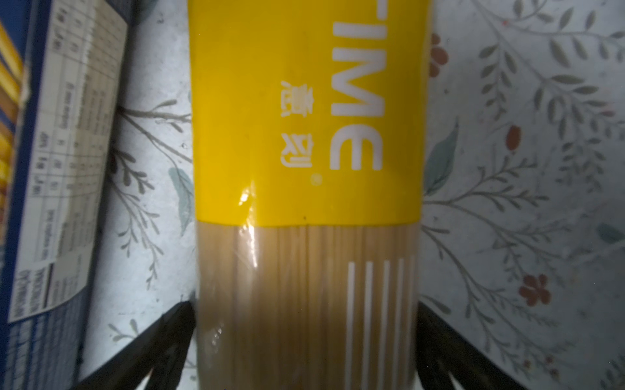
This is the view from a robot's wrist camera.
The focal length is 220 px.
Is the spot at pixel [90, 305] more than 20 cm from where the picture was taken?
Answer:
no
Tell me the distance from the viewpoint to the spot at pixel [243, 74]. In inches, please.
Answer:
2.4 in
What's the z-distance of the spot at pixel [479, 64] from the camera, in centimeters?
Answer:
8.8 cm
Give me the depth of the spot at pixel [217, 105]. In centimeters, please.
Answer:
6.4 cm
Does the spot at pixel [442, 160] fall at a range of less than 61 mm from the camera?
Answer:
no
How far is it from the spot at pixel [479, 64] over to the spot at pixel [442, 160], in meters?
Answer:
0.038 m
